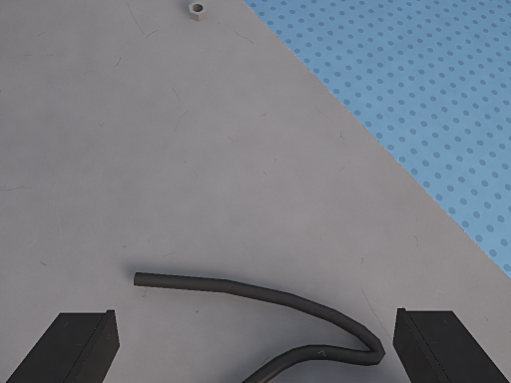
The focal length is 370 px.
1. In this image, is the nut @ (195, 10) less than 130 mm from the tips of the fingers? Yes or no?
no
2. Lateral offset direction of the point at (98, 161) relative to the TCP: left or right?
left
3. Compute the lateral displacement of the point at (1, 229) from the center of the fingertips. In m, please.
0.109 m to the left
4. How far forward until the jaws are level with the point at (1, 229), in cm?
about 6.8 cm
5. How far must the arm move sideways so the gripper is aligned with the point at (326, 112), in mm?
38 mm to the right
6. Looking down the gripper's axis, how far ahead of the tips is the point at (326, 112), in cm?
about 12.3 cm
